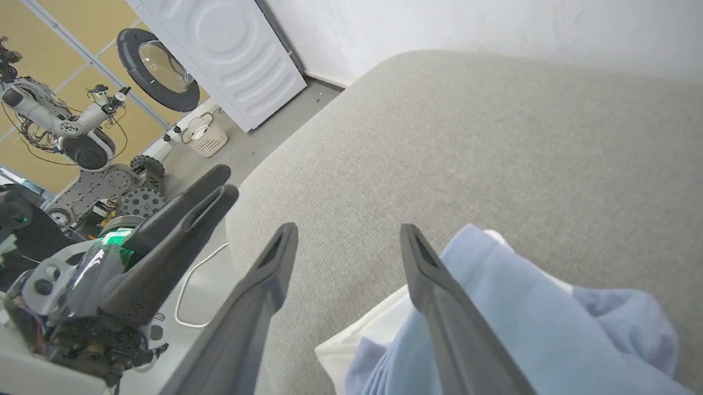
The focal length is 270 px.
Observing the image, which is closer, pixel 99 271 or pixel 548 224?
pixel 99 271

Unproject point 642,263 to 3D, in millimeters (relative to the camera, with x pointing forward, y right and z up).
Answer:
(155, 177, -40)

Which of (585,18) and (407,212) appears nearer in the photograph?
(407,212)

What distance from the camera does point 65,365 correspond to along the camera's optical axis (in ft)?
0.393

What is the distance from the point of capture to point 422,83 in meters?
0.366

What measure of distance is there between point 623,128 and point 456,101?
0.502 ft

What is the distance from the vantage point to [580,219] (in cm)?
18.4

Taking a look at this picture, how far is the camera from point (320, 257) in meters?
0.270

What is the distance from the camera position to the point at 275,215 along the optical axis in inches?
13.21

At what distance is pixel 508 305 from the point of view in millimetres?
169

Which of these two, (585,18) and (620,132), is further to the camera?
(585,18)

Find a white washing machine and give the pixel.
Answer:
[230, 49]

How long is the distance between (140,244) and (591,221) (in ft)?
1.029

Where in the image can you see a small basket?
(207, 134)

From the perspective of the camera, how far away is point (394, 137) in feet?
1.047

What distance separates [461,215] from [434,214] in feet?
0.072

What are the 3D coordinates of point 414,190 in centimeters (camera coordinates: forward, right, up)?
(26.1, 6.2, 0.6)

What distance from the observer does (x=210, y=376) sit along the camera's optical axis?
5.4 cm

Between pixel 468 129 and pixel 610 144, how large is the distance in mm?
114
